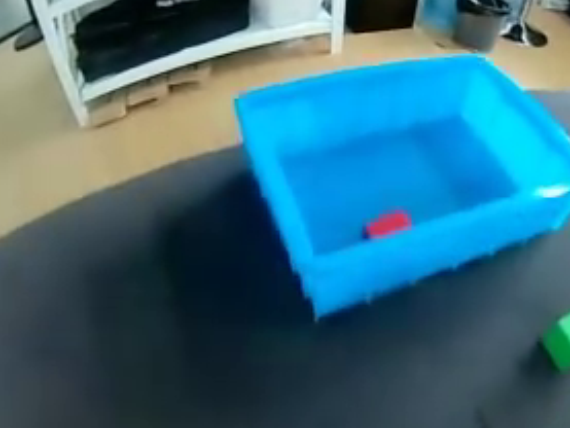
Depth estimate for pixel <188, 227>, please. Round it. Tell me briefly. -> Maybe 0.34 m.
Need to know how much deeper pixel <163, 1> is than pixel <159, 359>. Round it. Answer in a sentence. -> Pixel <163, 1> is 1.33 m farther back.
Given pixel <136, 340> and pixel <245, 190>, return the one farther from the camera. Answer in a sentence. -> Pixel <245, 190> is more distant.
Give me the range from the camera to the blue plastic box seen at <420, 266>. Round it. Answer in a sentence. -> The depth is 0.27 m.
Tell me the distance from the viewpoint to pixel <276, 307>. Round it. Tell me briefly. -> Depth: 0.29 m.
